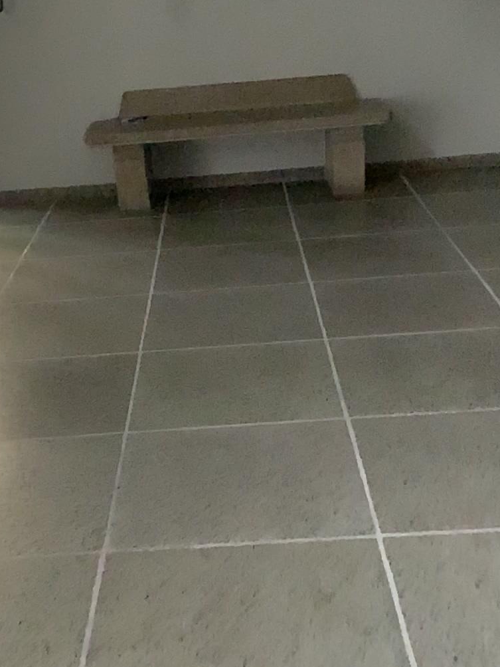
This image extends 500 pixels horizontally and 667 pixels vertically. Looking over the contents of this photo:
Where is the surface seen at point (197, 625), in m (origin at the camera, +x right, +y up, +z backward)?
(-0.12, -0.64, -2.33)

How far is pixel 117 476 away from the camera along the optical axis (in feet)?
9.87

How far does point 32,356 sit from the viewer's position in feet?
12.9

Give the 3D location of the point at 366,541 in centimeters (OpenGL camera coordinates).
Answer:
(29, -51, -262)

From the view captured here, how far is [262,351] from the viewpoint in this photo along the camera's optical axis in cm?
385

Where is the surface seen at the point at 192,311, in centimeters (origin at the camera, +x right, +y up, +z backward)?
(-23, 9, -429)

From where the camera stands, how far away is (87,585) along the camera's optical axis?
8.19 ft

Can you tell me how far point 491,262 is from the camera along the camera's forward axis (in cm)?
464

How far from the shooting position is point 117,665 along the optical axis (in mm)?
2215

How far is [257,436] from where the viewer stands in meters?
3.21

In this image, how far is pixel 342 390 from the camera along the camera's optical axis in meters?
3.47

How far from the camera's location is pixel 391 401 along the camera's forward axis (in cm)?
338
